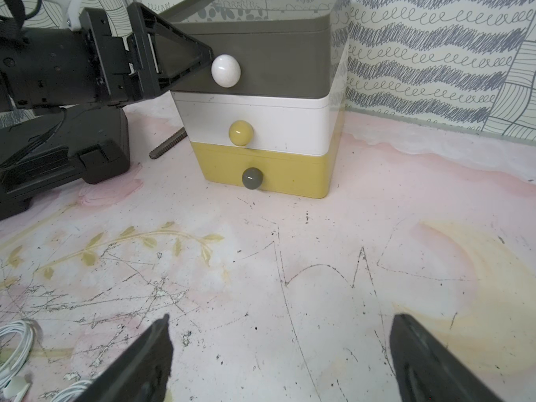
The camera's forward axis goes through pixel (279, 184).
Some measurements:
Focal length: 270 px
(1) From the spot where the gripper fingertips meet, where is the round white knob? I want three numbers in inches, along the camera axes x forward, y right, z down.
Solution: (6.4, -2.1, -5.9)
